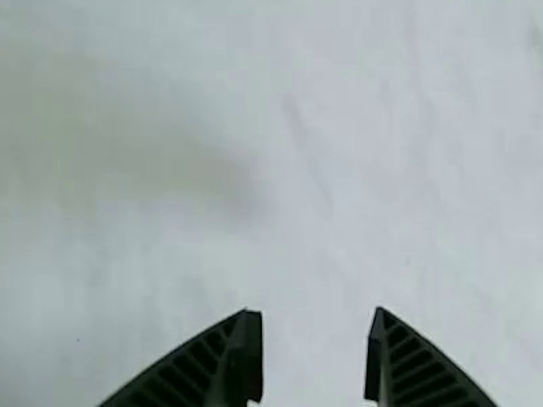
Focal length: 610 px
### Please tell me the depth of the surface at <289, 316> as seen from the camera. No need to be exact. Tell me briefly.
Maybe 16 centimeters.

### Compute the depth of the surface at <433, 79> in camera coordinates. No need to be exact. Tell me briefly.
Roughly 14 centimeters from the viewpoint.

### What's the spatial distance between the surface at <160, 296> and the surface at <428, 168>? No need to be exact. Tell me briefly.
Approximately 8 centimeters.

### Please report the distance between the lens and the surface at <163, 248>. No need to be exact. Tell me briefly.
Roughly 16 centimeters from the viewpoint.

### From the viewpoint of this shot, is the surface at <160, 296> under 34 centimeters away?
Yes.

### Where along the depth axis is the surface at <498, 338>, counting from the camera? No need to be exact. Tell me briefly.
16 centimeters, roughly.

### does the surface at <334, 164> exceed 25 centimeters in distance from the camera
No.

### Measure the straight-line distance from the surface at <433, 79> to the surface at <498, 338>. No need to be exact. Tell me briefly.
Around 7 centimeters.

